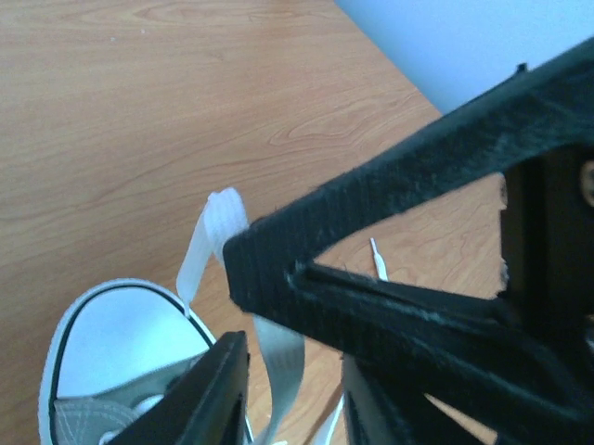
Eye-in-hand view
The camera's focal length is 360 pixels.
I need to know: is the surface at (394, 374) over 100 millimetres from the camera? No.
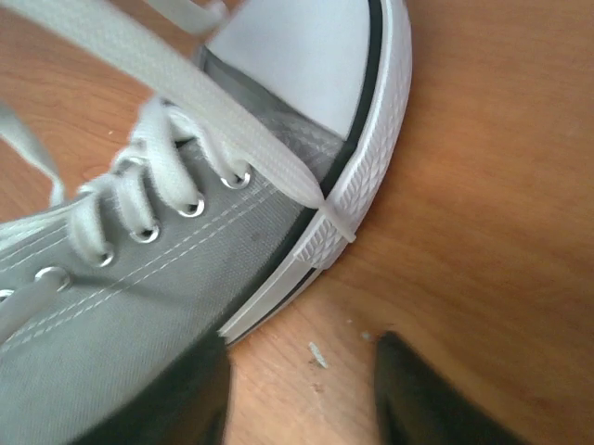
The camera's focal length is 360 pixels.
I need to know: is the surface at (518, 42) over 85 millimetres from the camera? Yes.
